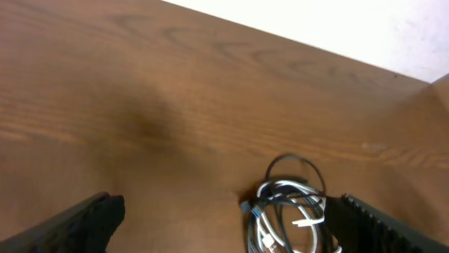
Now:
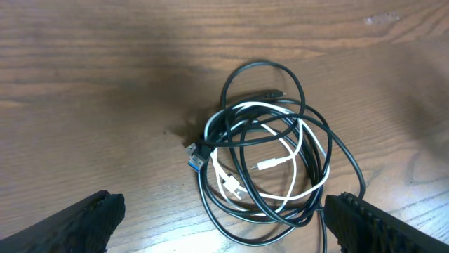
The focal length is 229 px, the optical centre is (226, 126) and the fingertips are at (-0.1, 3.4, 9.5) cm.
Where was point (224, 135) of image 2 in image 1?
[271, 198]
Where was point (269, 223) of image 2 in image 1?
out of view
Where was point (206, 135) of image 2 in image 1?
[259, 196]
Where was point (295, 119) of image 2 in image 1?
[320, 198]
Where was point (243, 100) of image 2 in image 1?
[281, 179]
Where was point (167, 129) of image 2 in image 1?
[229, 189]
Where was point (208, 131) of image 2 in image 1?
[261, 193]
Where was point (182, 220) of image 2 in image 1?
out of view
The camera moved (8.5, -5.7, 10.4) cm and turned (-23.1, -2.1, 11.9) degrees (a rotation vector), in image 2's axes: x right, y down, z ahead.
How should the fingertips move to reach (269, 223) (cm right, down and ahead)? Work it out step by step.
Match in image 1: out of view, so can't triangulate
Depth ~ 25.2 cm
Right of the camera = (x - centre x) * depth / focal length = (269 - 226) * 25.2 / 229 = 4.7 cm
Down from the camera = (y - centre y) * depth / focal length = (223 - 126) * 25.2 / 229 = 10.7 cm
Offset = (right, down, depth) - fingertips = (4.7, 10.7, 25.2) - (-0.1, 3.4, 9.5) = (4.8, 7.3, 15.7) cm
Between the fingers? no
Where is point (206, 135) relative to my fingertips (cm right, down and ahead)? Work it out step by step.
Match in image 1: (259, 196)
Lens distortion: small
Without the rotation = (259, 196) rotated by (23.1, 2.1, -11.9) degrees = (270, 93)
Parallax in x = 270 - 206 = 64 px
Pixels from centre = 270 - 226 = 44 px
Depth = (focal length * move right - pixels from centre * move ahead) / parallax = (229 * 8.5 - 44 * 10.4) / 64 = (1946.5 - 457.6) / 64 = 1488.9 / 64 = 23.3 cm
Right of the camera = (x - centre x) * depth / focal length = (206 - 226) * 23.3 / 229 = -2.0 cm
Down from the camera = (y - centre y) * depth / focal length = (135 - 126) * 23.3 / 229 = 0.9 cm
Offset = (right, down, depth) - fingertips = (-2.0, 0.9, 23.3) - (-0.1, 3.4, 9.5) = (-1.9, -2.5, 13.8) cm
Between the fingers? no
